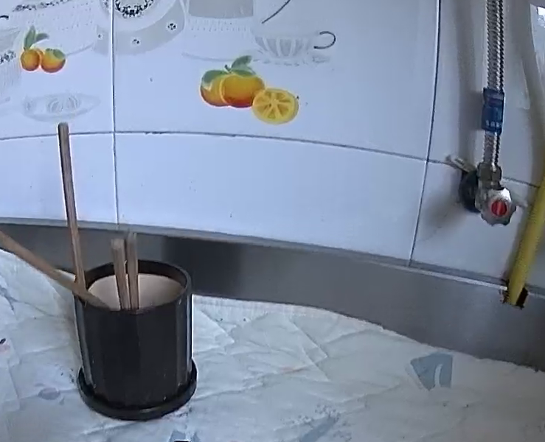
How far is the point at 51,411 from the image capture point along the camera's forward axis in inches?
13.56

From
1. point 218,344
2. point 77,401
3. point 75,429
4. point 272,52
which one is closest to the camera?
point 75,429

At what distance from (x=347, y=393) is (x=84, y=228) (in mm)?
341

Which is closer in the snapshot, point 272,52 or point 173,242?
point 272,52

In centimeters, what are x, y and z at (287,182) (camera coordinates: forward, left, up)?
(47.0, -1.6, 4.0)

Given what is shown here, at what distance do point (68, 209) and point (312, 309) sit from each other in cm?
26.9

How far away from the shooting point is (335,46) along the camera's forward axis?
1.393 ft

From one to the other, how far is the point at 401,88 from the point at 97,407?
41.4cm

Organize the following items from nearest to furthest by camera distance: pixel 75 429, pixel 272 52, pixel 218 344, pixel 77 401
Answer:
pixel 75 429
pixel 77 401
pixel 272 52
pixel 218 344

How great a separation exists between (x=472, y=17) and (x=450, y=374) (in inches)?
14.22

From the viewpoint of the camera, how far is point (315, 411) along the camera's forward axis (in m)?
0.387

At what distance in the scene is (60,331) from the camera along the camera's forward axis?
0.468 metres

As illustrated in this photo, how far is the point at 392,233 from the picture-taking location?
0.468m

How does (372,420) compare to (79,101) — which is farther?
(79,101)

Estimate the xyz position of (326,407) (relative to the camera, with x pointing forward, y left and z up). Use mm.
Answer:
(393, -53, -169)

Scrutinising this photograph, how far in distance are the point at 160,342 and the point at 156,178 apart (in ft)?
0.685

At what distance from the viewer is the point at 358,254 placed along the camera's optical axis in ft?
1.532

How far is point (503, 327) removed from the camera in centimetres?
44.1

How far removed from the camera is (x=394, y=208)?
1.511 feet

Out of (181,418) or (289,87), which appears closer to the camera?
(181,418)

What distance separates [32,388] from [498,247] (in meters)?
0.502

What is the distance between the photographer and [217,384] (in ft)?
1.352

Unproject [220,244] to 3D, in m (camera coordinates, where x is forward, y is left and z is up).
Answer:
(0.471, 0.054, -0.025)
